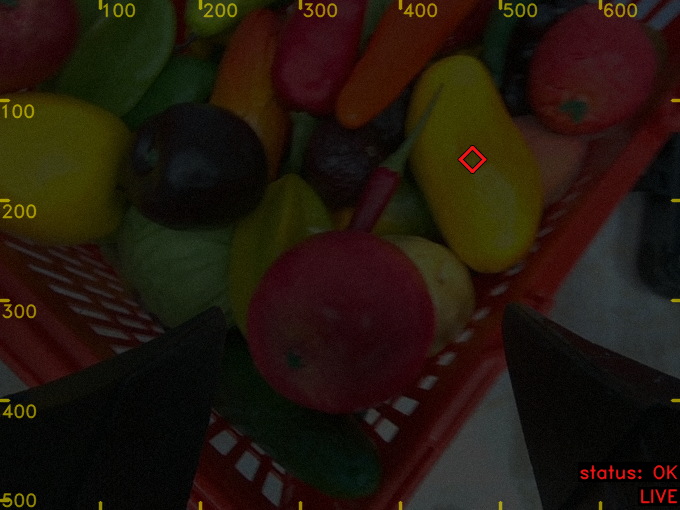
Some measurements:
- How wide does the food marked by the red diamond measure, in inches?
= 2.3
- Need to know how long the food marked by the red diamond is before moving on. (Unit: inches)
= 4.4
